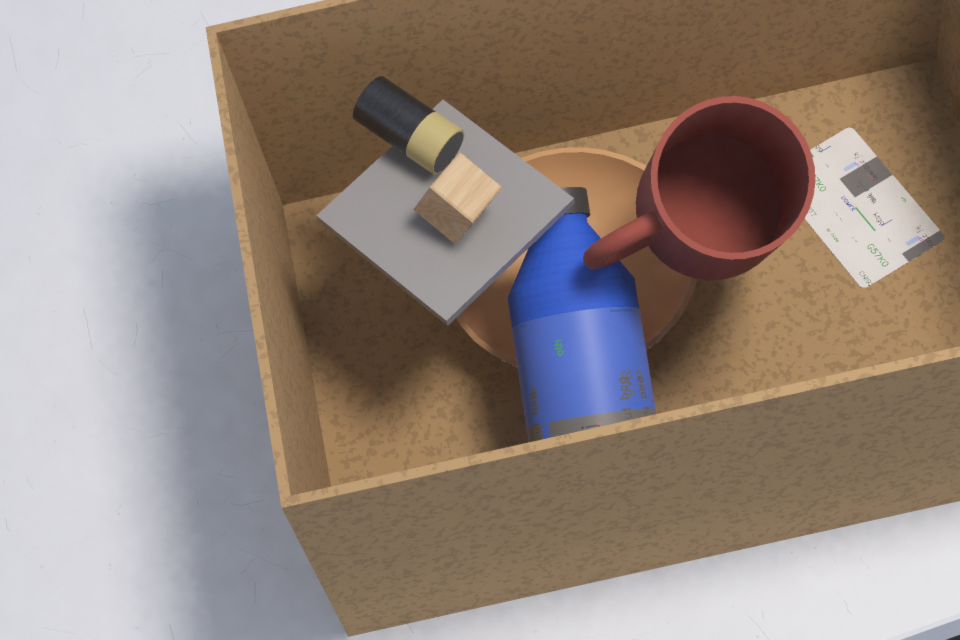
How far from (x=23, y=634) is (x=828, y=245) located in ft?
1.529

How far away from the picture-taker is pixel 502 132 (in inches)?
46.49

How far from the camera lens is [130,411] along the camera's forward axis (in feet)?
3.801

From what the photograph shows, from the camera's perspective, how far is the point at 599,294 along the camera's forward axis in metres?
1.039

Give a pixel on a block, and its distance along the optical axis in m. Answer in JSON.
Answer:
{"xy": [457, 198], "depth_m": 1.019}

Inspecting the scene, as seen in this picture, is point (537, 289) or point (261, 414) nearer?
point (537, 289)

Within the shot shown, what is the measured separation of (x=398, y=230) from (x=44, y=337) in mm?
245

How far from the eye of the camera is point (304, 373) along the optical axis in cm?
111.4

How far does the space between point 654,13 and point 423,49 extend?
120 millimetres

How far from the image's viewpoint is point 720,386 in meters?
1.122

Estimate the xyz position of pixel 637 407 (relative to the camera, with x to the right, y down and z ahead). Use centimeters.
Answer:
(7.5, 4.2, 103.8)

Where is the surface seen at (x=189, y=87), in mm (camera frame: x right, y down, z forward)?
(-168, -134, 1251)

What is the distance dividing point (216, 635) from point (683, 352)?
28.1cm

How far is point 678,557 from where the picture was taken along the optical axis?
1076mm

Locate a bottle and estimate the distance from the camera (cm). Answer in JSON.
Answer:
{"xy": [577, 333], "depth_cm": 103.4}

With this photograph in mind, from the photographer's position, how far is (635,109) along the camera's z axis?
3.891 feet

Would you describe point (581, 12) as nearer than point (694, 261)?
No

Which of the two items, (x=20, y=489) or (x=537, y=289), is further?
(x=20, y=489)

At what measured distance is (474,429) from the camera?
1127mm
